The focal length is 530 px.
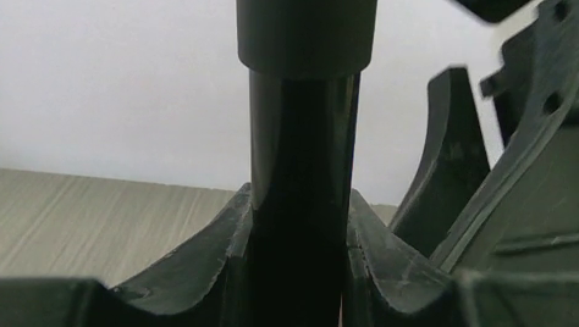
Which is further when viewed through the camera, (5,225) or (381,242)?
(5,225)

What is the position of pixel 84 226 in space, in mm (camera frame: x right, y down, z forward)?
(-245, 75, 644)

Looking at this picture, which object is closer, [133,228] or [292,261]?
[292,261]

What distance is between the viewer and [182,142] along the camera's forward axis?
711mm

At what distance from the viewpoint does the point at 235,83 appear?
661 mm

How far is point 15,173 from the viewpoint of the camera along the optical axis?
734 mm

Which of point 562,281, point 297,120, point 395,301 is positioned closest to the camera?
point 562,281

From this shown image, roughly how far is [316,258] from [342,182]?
0.015m

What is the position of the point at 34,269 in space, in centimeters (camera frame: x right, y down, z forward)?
(-27.5, 11.4, 58.2)

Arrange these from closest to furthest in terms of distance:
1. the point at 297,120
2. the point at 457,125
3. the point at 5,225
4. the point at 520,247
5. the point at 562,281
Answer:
the point at 562,281 < the point at 297,120 < the point at 520,247 < the point at 457,125 < the point at 5,225

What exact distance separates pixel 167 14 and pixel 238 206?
0.548m

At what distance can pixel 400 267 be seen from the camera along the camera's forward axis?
0.287ft

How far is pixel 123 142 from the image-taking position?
720mm

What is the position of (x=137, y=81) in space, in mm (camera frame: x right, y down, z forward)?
(-193, -105, 672)

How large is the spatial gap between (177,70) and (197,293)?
0.612m

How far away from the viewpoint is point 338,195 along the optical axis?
99 millimetres

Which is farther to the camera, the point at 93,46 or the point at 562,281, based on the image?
the point at 93,46

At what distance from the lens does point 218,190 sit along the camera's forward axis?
71.3 centimetres

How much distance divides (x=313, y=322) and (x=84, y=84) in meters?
0.648

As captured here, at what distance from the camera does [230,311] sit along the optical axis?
87 mm

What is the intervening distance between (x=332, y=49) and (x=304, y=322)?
2.21 inches

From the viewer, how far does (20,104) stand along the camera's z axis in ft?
2.319

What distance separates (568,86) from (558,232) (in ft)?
0.140
